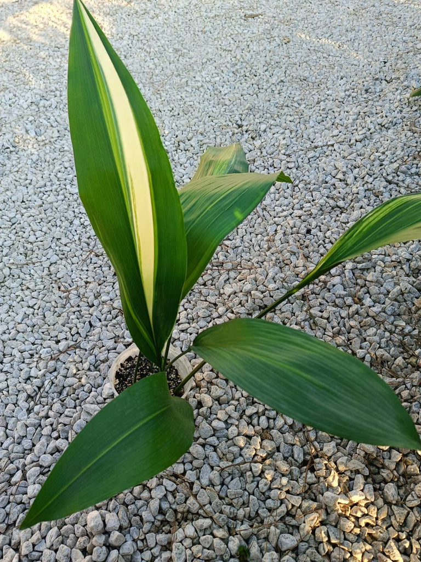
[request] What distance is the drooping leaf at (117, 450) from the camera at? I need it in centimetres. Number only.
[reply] 89.6
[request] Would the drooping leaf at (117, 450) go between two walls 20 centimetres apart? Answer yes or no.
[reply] Yes
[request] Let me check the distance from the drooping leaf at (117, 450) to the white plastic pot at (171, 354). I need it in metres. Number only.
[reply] 0.475
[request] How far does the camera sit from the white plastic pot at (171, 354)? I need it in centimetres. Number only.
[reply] 136.4
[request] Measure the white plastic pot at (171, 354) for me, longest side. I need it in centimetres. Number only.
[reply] 15.2
